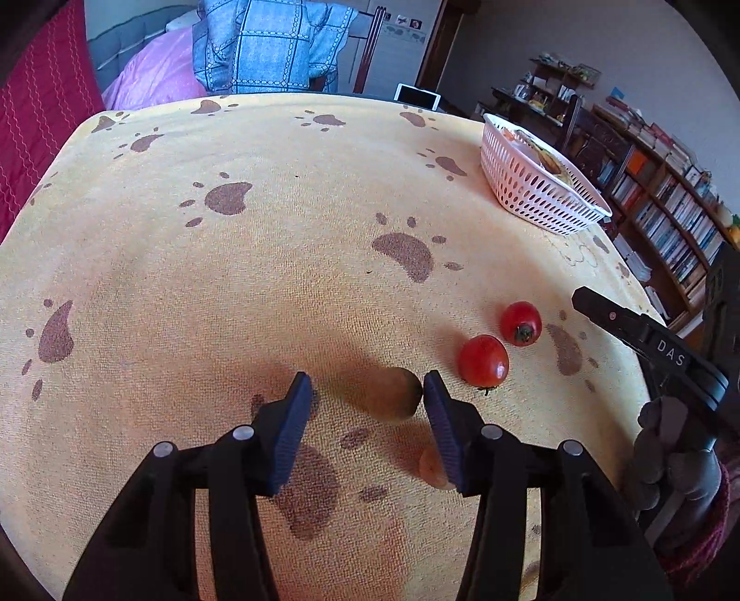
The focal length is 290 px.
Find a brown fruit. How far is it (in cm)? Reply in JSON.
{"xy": [391, 395], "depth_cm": 11.6}
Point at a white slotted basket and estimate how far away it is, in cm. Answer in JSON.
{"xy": [530, 193], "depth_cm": 22.7}
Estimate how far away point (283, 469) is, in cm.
7.3
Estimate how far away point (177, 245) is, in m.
0.154
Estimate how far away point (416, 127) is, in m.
0.360
